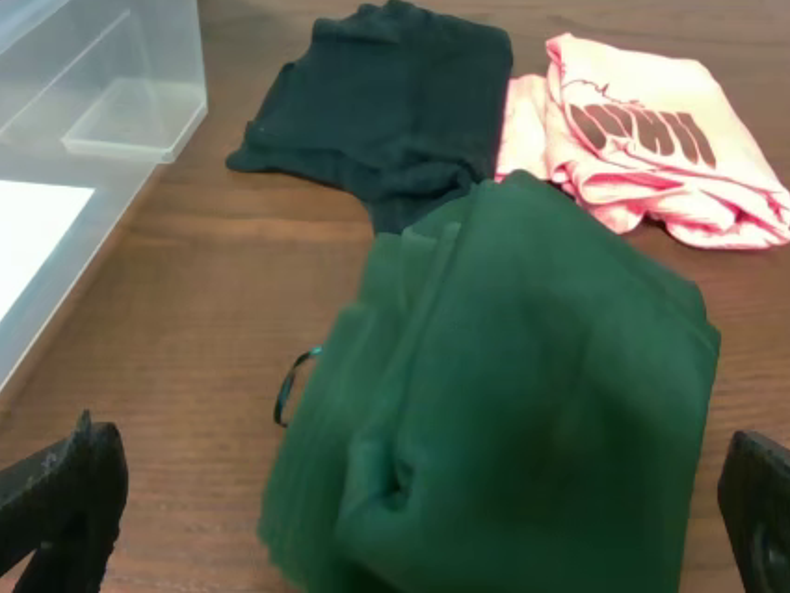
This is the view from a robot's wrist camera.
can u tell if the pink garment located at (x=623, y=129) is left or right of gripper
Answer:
right
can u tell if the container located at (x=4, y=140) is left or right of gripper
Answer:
left
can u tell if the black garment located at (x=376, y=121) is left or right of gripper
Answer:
left
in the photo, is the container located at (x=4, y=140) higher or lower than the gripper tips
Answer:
higher
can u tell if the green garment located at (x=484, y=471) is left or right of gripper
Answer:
right
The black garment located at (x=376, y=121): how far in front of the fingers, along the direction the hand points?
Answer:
29.3 cm
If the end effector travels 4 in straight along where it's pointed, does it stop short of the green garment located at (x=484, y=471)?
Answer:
no
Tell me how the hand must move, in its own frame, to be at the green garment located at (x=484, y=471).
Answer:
1.7 cm to the right, 5.4 cm down, 5.7 cm forward
